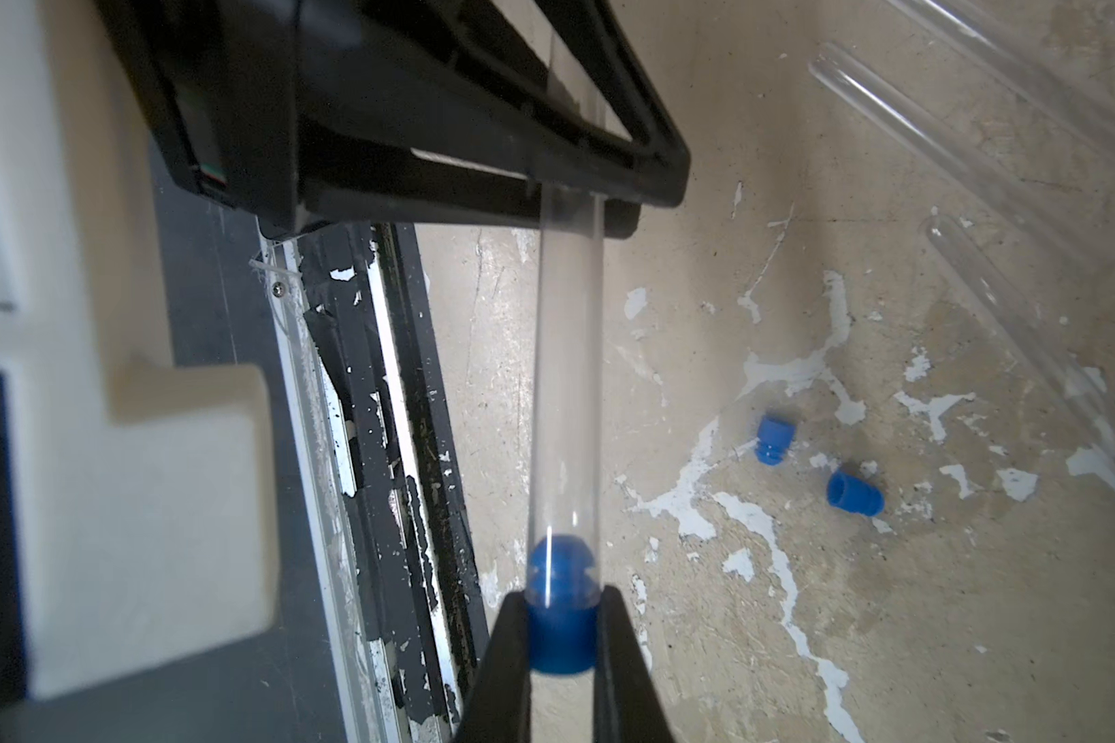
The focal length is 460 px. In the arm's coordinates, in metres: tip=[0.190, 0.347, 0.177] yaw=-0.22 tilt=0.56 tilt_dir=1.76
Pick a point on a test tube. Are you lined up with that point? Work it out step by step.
Test tube: pixel (563, 591)
Where the gripper would land: (556, 617)
Gap right in the image: about 0.004 m
Gap up in the image: about 0.009 m
Image right, in the arm's axes = (cos(yaw), sin(yaw)) = (cos(-0.22), sin(-0.22)) = (0.976, -0.218)
Image up, in the arm's axes = (-sin(yaw), cos(yaw)) = (0.218, 0.976)
Move = gap right * image right + gap up * image up = 0.004 * (0.976, -0.218) + 0.009 * (0.218, 0.976) = (0.006, 0.008) m
New position = tip + move = (0.190, 0.347) + (0.006, 0.008) = (0.196, 0.355) m
Distance to move = sqrt(0.006^2 + 0.008^2) = 0.010 m
Lined up (within 0.02 m)? 0.010 < 0.02, so yes
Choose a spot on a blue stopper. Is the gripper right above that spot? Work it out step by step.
Blue stopper: pixel (853, 495)
Where the gripper would land: (556, 617)
Gap right in the image: about 0.106 m
Gap up in the image: about -0.004 m
Image right, in the arm's axes = (cos(yaw), sin(yaw)) = (cos(-0.22), sin(-0.22)) = (0.976, -0.218)
Image up, in the arm's axes = (-sin(yaw), cos(yaw)) = (0.218, 0.976)
Move = gap right * image right + gap up * image up = 0.106 * (0.976, -0.218) + (-0.004) * (0.218, 0.976) = (0.103, -0.027) m
New position = tip + move = (0.190, 0.347) + (0.103, -0.027) = (0.293, 0.320) m
Distance to move = sqrt(0.103^2 + (-0.027)^2) = 0.106 m
Lined up (within 0.02 m)? 0.106 >= 0.02, so no
